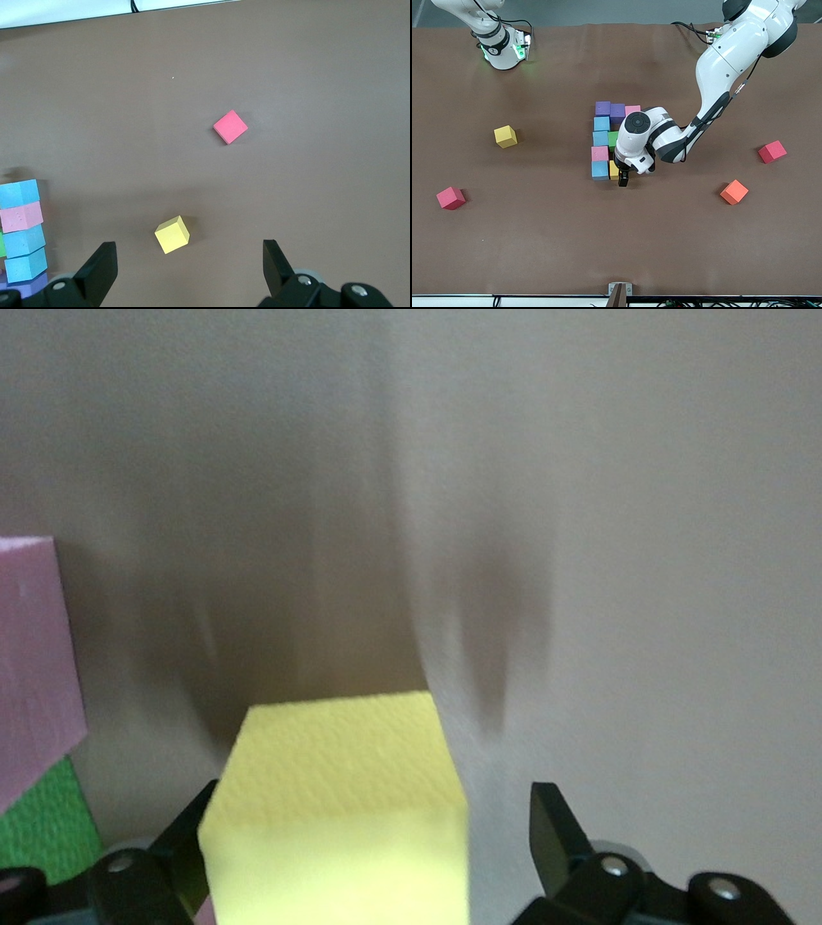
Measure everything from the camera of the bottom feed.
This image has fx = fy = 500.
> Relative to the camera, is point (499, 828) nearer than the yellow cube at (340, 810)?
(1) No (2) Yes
(1) No
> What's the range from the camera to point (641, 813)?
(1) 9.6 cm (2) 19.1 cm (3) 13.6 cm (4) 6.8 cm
(2) 19.1 cm
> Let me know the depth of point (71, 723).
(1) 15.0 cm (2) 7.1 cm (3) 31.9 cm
(1) 15.0 cm
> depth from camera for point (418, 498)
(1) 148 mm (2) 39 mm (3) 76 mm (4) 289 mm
(1) 148 mm
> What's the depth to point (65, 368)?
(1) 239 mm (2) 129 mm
(2) 129 mm
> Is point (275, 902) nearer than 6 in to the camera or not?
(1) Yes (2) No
(1) Yes
